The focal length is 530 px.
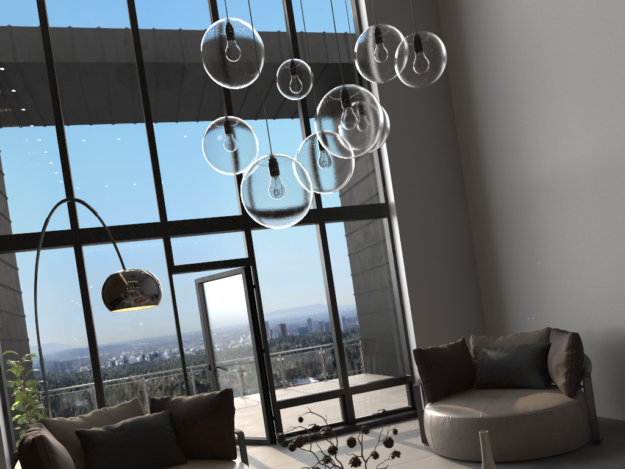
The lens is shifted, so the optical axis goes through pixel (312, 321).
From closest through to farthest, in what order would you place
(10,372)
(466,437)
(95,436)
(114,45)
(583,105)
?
(95,436) → (466,437) → (583,105) → (10,372) → (114,45)

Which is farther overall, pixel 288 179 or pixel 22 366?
pixel 22 366

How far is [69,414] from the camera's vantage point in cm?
528

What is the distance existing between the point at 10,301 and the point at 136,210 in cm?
150

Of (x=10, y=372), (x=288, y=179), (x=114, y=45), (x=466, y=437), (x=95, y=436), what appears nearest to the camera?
(x=288, y=179)

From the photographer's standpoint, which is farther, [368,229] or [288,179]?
[368,229]

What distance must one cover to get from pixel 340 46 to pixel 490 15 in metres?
1.70

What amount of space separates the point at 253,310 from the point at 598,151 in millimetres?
3604

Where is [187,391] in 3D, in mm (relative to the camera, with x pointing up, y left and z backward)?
(-719, 1290, -5521)

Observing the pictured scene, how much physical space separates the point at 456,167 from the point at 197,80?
3132 mm

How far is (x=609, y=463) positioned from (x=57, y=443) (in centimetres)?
361

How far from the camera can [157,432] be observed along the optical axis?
375 cm

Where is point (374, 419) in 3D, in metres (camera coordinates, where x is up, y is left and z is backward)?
(-1.11, -0.70, -6.06)

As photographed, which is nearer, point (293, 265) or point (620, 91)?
point (620, 91)

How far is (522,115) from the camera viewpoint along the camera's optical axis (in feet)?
17.6

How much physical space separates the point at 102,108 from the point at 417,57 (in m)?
4.60

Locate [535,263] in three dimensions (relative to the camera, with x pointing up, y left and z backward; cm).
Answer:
(59, -229, -547)

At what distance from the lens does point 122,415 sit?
13.0ft

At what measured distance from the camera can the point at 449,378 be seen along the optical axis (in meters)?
4.88

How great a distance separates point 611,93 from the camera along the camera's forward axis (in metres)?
4.36

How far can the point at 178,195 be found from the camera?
5680 millimetres

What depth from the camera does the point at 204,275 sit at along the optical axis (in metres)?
22.6

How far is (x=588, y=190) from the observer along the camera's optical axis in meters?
4.73
